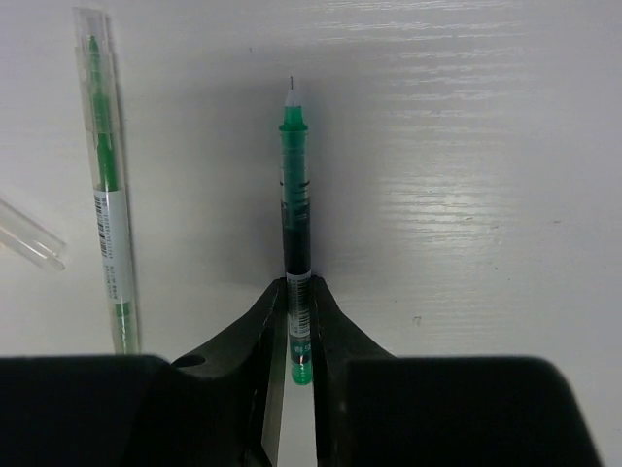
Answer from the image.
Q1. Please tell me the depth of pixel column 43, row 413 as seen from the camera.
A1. 3.1 cm.

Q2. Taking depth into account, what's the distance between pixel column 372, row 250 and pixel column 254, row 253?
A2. 4.4 cm.

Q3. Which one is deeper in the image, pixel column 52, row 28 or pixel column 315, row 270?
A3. Pixel column 315, row 270.

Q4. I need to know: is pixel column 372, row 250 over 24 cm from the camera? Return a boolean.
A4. False

